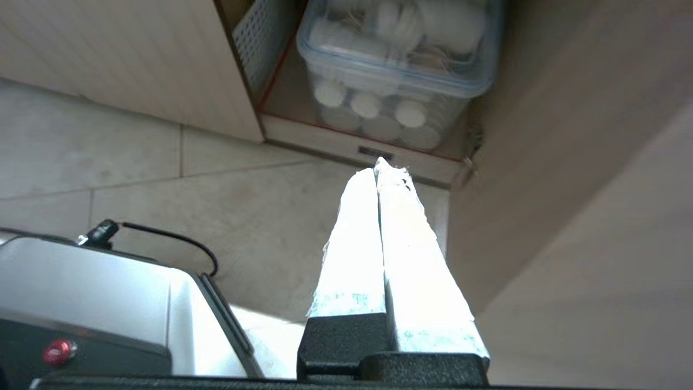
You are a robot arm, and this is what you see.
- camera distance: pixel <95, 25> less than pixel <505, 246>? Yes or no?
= No.
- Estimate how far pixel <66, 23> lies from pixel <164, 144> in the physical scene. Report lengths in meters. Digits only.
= 0.304
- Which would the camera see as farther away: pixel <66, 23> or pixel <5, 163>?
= pixel <5, 163>
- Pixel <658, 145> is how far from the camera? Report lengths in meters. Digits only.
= 0.235
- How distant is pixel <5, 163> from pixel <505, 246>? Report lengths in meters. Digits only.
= 1.003
